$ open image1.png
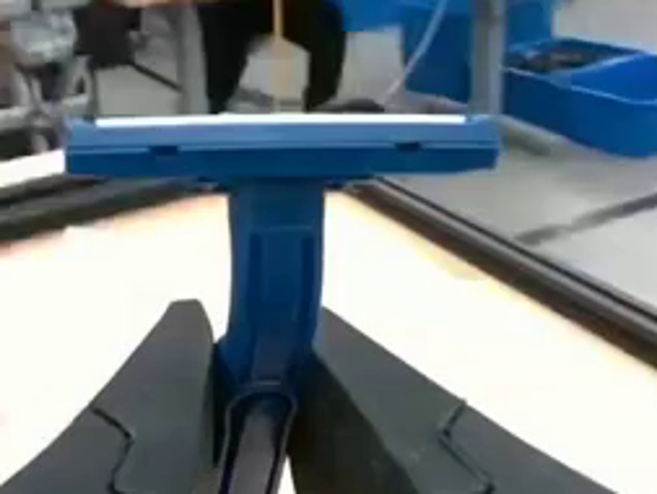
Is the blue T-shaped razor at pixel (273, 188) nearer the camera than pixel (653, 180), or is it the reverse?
The blue T-shaped razor at pixel (273, 188)

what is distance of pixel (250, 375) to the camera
0.09 meters

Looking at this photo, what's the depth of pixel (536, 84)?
3.25 meters

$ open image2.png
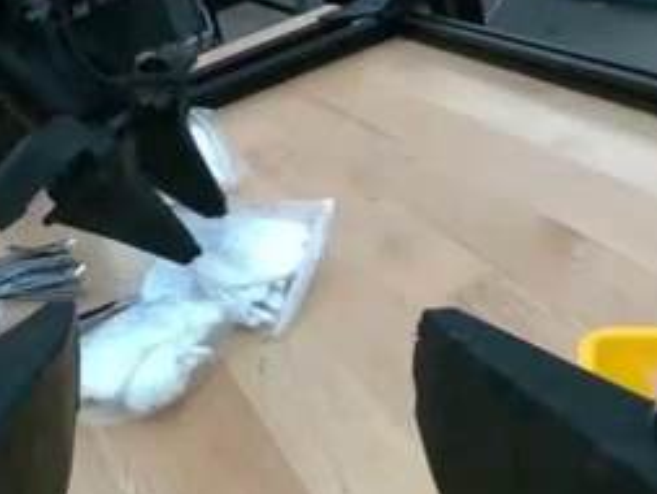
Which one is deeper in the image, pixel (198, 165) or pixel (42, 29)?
Pixel (198, 165)

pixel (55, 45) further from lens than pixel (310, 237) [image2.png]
No

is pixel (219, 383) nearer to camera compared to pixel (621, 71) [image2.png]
Yes

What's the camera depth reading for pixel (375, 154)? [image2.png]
0.59 meters

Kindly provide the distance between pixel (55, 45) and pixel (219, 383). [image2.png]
0.19 meters

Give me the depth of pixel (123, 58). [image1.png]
3.78 meters

